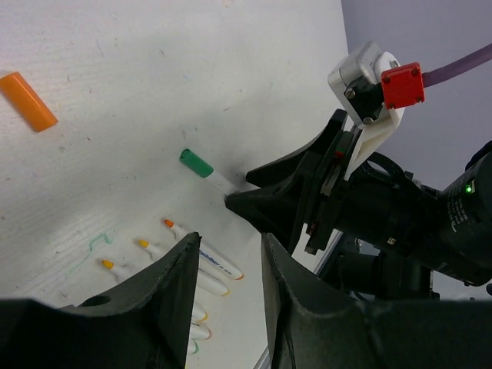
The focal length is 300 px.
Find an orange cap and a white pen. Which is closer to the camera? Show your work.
Orange cap: at (18, 91), depth ≈ 15.5 cm
White pen: at (209, 254), depth ≈ 27.5 cm
Compare the depths: 15.5 < 27.5
Answer: orange cap
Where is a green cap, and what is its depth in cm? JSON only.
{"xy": [188, 157], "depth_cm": 25.2}
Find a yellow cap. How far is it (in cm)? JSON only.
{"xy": [108, 264], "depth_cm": 19.5}
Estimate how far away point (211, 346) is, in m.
0.280
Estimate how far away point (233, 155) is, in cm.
30.4
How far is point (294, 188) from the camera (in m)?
0.228
